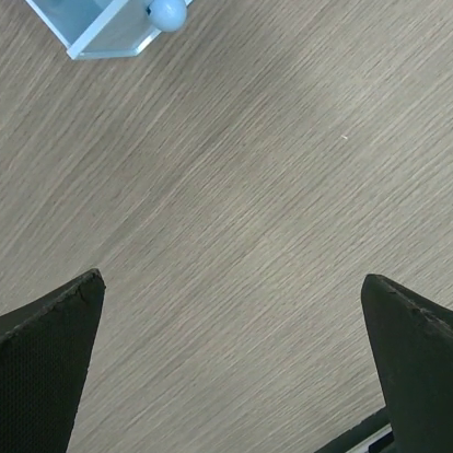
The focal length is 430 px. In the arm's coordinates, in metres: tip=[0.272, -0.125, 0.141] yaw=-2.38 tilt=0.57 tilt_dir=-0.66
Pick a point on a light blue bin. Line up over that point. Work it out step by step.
Light blue bin: pixel (111, 26)
Where the gripper would land: (258, 191)
Gap right in the picture ≈ -0.058 m
Gap up in the picture ≈ 0.087 m
Picture right, in the arm's axes = (cos(yaw), sin(yaw)) = (cos(-2.38), sin(-2.38)) = (-0.724, -0.690)
Picture up, in the arm's axes = (-sin(yaw), cos(yaw)) = (0.690, -0.724)
Move = gap right × picture right + gap up × picture up = -0.058 × (-0.724, -0.690) + 0.087 × (0.690, -0.724) = (0.102, -0.023) m
New position = tip + move = (0.272, -0.125) + (0.102, -0.023) = (0.374, -0.148) m
Distance to move = √(0.102² + (-0.023)²) = 0.105 m
Lined up already (within 0.02 m)? 0.105 ≥ 0.02, so no
